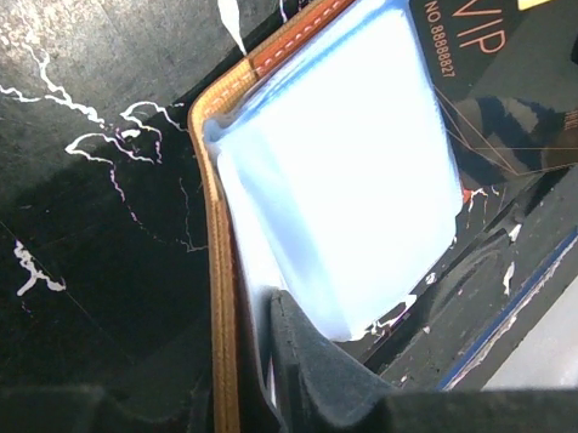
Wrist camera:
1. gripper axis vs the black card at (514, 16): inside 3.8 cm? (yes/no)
No.
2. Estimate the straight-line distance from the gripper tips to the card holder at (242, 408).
Roughly 2.3 in.
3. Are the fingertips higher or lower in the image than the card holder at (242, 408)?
In the image, the fingertips appear higher than the card holder at (242, 408).
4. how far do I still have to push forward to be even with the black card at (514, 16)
1.6 in along the approach axis.
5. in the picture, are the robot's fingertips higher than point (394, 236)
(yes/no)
No.
